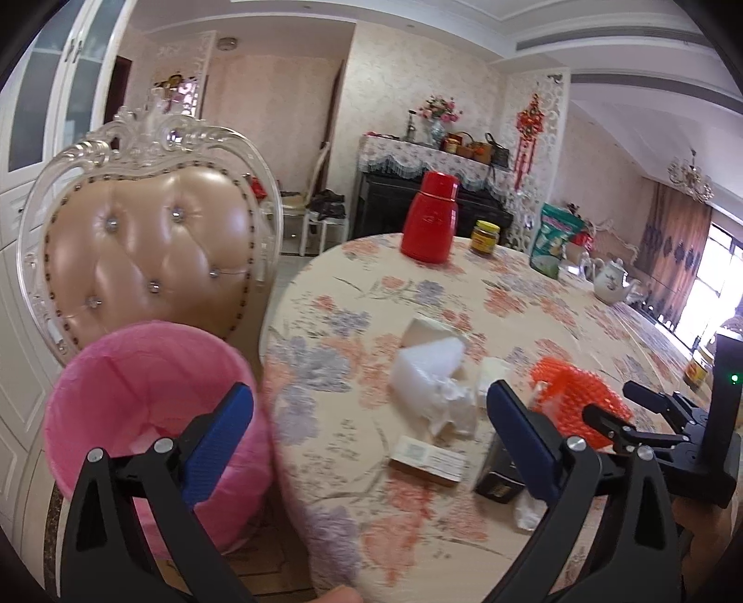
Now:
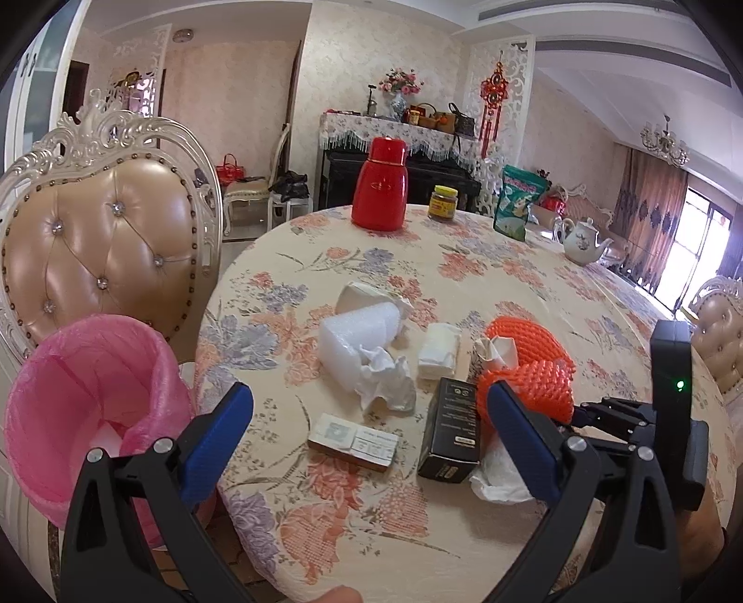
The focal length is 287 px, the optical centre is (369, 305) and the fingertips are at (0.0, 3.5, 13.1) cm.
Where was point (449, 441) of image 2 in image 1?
[506, 463]
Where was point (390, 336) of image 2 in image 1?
[453, 368]
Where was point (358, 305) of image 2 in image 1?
[428, 338]
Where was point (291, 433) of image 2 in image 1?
[369, 451]
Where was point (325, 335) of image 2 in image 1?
[402, 364]
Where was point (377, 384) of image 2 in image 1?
[444, 411]
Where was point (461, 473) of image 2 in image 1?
[511, 493]
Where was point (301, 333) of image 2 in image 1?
[369, 359]
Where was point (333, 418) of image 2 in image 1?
[410, 439]
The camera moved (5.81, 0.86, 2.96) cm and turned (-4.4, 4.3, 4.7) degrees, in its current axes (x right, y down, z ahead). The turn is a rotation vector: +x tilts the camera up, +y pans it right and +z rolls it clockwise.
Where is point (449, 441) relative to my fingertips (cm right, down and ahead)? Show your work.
In image 1: (506, 463)
Lens distortion: too large to triangulate
Estimated depth: about 18.7 cm
Right of the camera: about 5.8 cm
Down from the camera: about 10.0 cm
From the fingertips = (right, down, depth) - fingertips = (5.8, 10.0, 18.7) - (0.0, 3.5, 13.1) = (5.8, 6.5, 5.6) cm
Is that point where the fingertips would close? no
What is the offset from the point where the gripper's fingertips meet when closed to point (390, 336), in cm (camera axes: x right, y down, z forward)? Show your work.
In image 1: (453, 368)
Lens distortion: too large to triangulate
Estimated depth: about 30.3 cm
Right of the camera = (x - centre x) * depth / focal length = (390 - 369) * 30.3 / 287 = 2.2 cm
Down from the camera = (y - centre y) * depth / focal length = (336 - 305) * 30.3 / 287 = 3.3 cm
From the fingertips = (right, down, depth) - fingertips = (2.2, 3.3, 30.3) - (0.0, 3.5, 13.1) = (2.2, -0.2, 17.2) cm
Is that point where the fingertips would close? no
